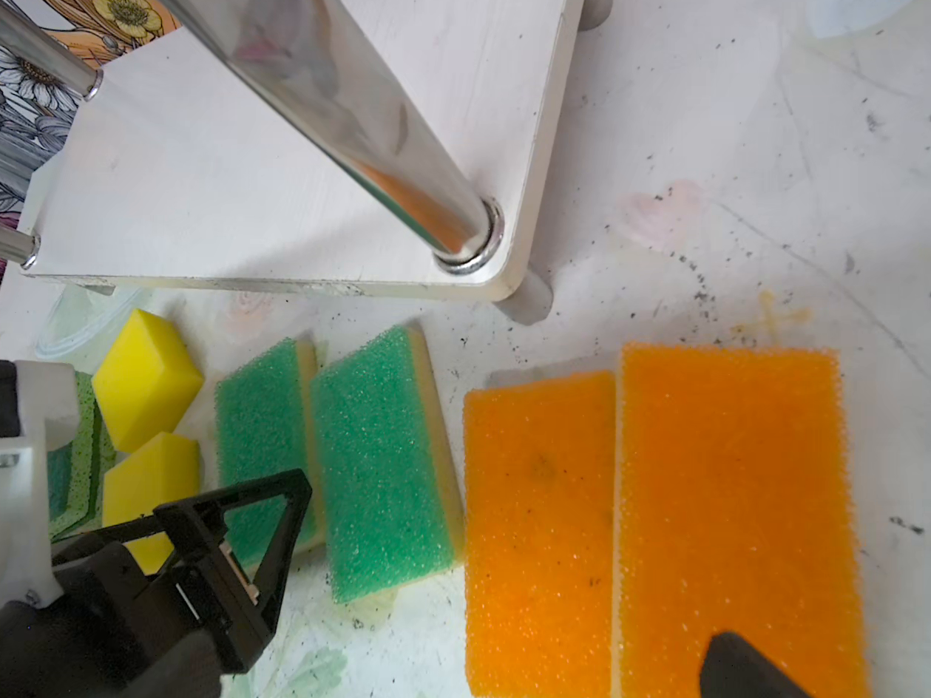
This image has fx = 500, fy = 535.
> Once the image is turned upside down by a half-turn rotation, is the yellow sponge at (146, 380) on the right or left of the green sponge at (382, 445)?
Right
> After the wrist spins the camera 180 degrees about its viewing axis, where does the yellow sponge at (146, 380) appear, left or right?
Right
> If this camera image were flipped horizontally once, which side of the orange sponge at (733, 478) would the green sponge at (382, 445) be on: left or right?
Right
> If the camera panned right, would the orange sponge at (733, 478)'s distance from the centre of the view grow?
No
